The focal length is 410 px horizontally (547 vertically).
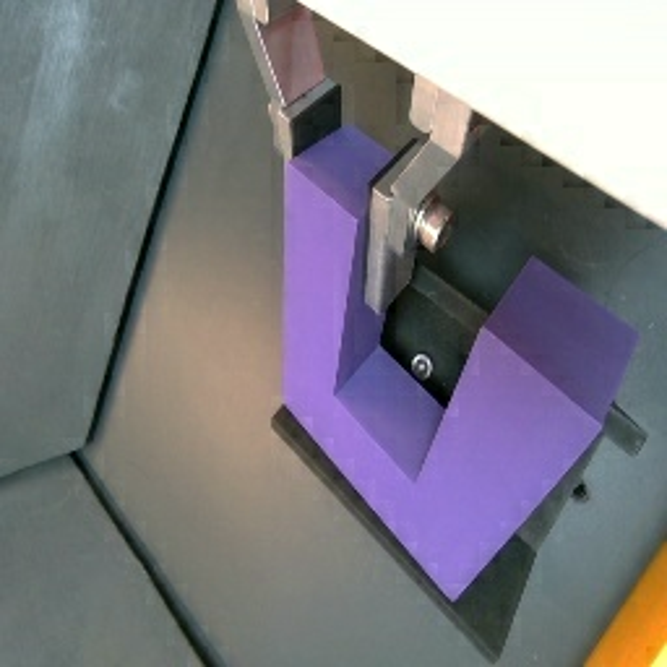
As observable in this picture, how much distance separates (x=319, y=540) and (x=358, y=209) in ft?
0.529

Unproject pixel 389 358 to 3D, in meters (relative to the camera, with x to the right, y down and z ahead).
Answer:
(0.027, 0.008, 0.177)

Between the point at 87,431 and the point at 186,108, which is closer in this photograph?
the point at 186,108

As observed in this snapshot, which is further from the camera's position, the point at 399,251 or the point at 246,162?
the point at 246,162

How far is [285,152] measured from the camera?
0.132 m

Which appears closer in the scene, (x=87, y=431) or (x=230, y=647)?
(x=230, y=647)

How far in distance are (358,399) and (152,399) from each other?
0.601ft

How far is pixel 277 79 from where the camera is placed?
12.2 cm

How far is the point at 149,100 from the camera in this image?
0.253 meters

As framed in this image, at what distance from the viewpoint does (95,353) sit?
291mm

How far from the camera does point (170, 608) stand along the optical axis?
0.280 metres

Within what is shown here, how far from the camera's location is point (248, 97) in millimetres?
246

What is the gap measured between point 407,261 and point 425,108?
0.129 ft

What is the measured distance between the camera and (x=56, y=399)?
294mm

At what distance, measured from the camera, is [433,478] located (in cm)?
14.0

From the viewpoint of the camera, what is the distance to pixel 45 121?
24.4 cm

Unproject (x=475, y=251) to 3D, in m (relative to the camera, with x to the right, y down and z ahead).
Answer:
(0.070, -0.029, 0.190)

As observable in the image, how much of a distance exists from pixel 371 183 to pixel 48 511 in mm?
316

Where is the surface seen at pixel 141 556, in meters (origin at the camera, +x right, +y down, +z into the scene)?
(-0.135, 0.123, 0.296)

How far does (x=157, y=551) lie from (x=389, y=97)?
0.270m

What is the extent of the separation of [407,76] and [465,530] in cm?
16.1

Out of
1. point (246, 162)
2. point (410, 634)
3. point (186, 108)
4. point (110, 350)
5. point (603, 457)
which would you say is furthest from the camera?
point (110, 350)

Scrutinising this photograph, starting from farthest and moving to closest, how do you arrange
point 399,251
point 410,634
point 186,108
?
point 186,108 → point 410,634 → point 399,251
